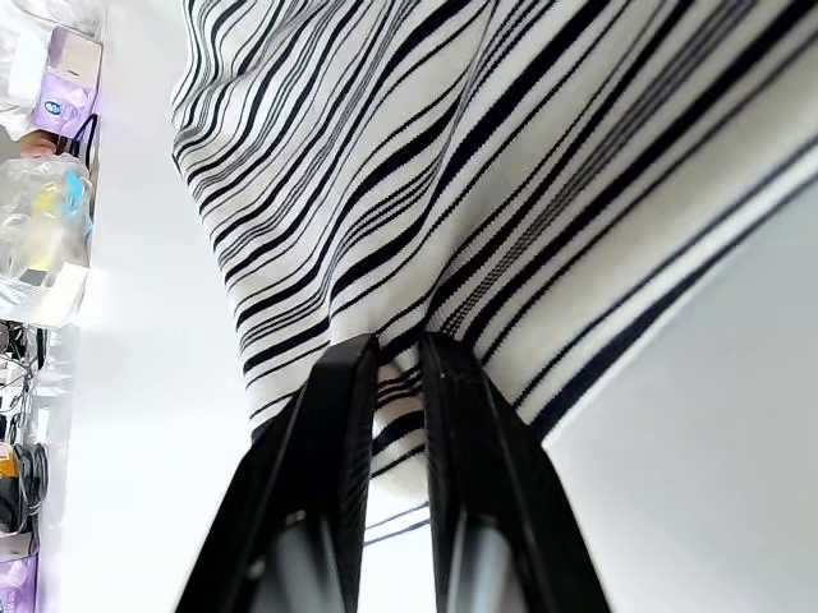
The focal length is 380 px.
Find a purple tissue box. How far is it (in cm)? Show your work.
Position in the image: (67, 101)
Edges: (58, 133), (81, 36)
Size in the image = √((81 − 58)² + (133 − 36)²) = 100 px
Actual size ≈ 15.3 cm
Depth = focal length × actual size / size in the image = 380 × 15.3 / 100 = 58.1 cm
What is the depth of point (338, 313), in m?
0.12
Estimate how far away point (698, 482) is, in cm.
7.1
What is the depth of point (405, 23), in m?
0.12
